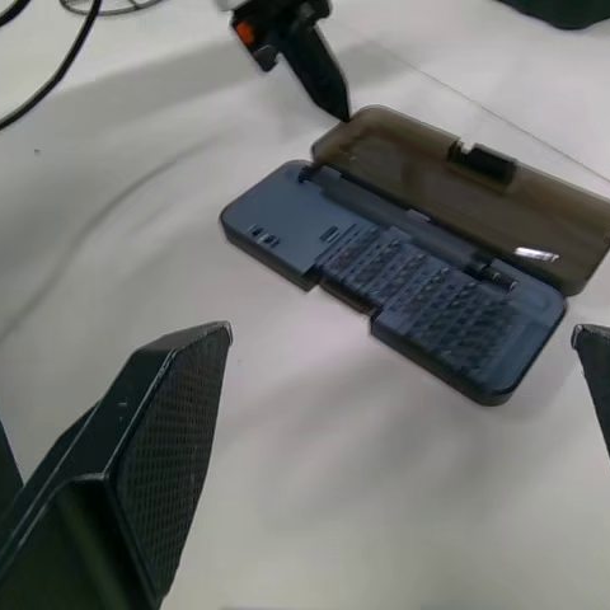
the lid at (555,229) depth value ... 30.1 centimetres
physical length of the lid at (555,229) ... 19.3 centimetres
